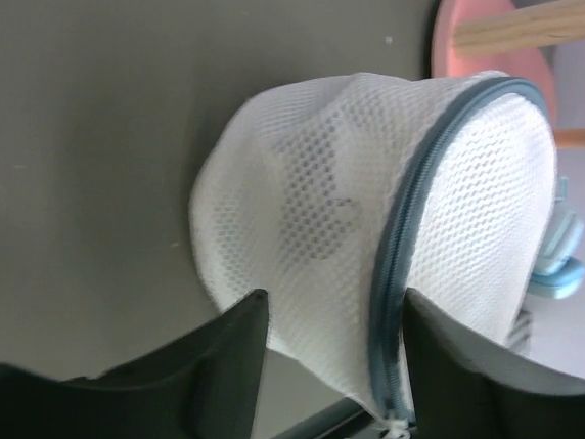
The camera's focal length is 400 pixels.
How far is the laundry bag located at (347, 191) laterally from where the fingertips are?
Right by 0.2 inches.
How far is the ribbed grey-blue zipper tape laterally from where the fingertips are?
Right by 0.7 inches.
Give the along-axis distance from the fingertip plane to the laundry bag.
0.8 inches.
